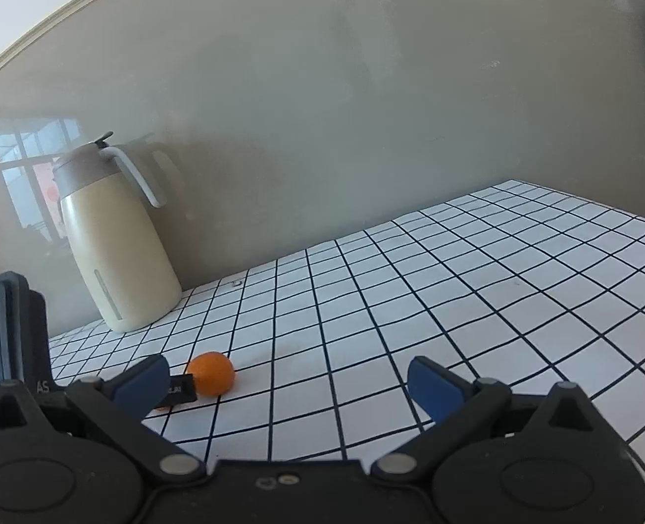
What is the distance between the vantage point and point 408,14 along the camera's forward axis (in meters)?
0.49

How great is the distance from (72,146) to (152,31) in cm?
23.6

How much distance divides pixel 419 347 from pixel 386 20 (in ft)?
1.64

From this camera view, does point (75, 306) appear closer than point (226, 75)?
No

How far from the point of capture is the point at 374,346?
0.946 feet

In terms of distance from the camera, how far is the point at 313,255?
53.8 cm

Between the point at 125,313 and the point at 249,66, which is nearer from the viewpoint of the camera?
the point at 125,313

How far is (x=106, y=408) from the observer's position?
6.7 cm

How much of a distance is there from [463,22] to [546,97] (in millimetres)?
207

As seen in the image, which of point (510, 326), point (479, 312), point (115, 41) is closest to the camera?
point (510, 326)

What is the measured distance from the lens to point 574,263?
28.7 centimetres

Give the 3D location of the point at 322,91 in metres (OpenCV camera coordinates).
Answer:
(0.003, -0.257, 0.516)

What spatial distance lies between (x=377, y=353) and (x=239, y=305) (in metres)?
0.23

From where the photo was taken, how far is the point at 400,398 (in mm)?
224

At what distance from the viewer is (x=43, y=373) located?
0.460ft

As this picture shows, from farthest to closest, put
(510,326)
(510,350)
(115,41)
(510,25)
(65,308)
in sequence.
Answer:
1. (65,308)
2. (510,25)
3. (115,41)
4. (510,326)
5. (510,350)

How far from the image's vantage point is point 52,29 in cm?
42.1

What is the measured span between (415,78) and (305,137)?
20.4 cm

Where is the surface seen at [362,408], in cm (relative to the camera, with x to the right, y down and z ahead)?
(2.8, 9.6, 22.8)

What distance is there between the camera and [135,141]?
0.51 m

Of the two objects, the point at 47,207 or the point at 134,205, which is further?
the point at 47,207

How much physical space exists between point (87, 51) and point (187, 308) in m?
0.47

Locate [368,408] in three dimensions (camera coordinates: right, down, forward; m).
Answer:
(0.031, 0.095, 0.225)
